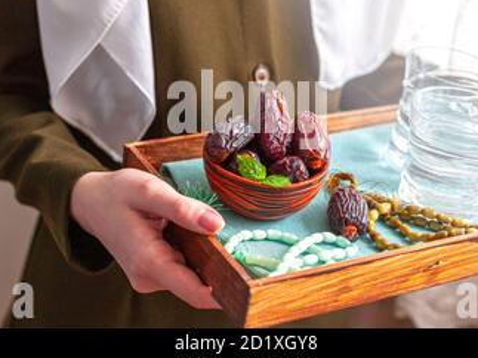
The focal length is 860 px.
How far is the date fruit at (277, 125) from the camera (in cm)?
66.4
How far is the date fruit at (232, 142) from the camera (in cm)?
65.6
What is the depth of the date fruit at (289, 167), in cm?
64.7
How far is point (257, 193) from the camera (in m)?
0.65
